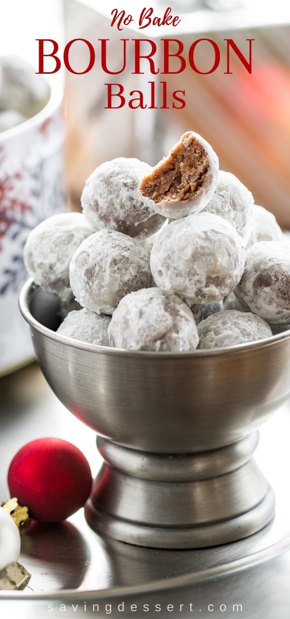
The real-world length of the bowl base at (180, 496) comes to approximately 6.1 cm.
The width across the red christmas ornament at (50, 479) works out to 2.7 cm.
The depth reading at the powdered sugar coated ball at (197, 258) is 29.4 cm.
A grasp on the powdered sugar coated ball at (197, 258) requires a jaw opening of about 2.8 cm.
